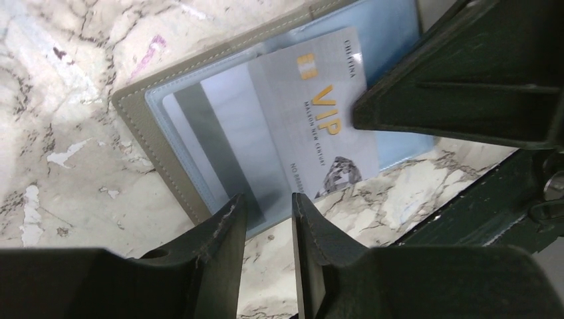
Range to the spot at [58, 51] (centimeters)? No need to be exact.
12cm.
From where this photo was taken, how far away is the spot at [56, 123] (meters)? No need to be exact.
0.13m.
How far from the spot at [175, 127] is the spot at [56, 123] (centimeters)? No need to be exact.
5cm.
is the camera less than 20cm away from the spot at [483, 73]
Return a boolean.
True
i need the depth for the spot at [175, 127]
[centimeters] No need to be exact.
14cm.
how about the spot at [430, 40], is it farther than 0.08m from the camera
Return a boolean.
True
